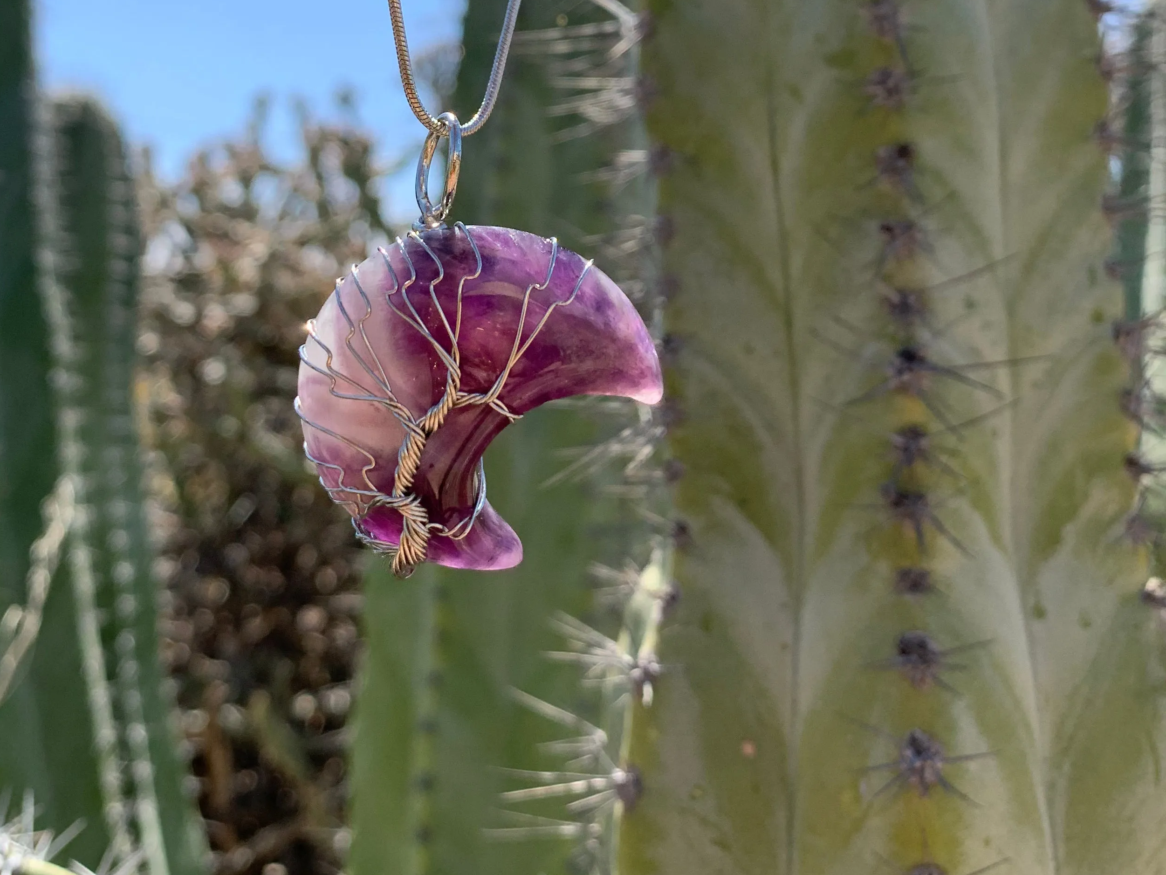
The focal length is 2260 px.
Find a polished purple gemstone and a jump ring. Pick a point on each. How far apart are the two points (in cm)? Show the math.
Polished purple gemstone: pixel (454, 380), depth ≈ 16.9 cm
Jump ring: pixel (452, 171), depth ≈ 17.8 cm
Offset across the image ≈ 1.6 cm
Depth offset = 17.8 − 16.9 = 0.9 cm
Distance = √(offset across the image² + depth offset²) = √(1.6² + 0.9²) = 1.8 cm
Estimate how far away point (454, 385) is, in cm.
16.9
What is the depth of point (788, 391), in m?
0.171
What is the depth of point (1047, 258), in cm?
17.2
